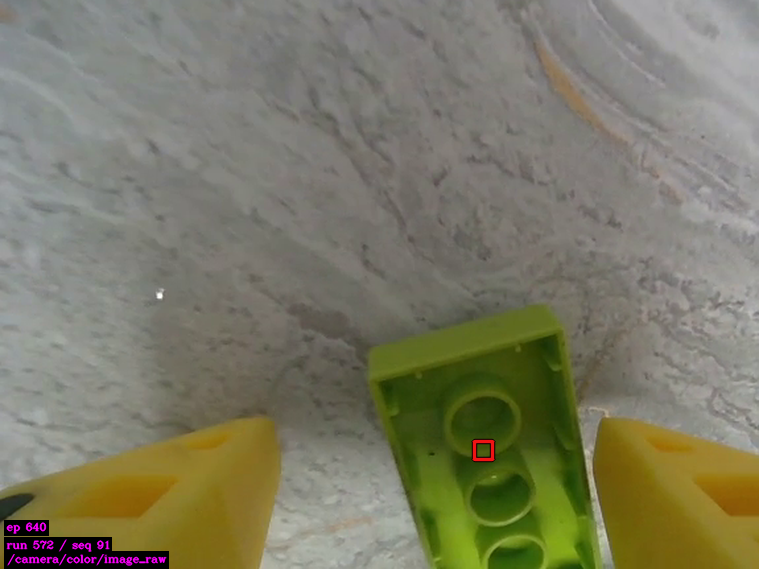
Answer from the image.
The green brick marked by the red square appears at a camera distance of 85 mm.
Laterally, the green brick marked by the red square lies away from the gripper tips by 8 mm to the right.
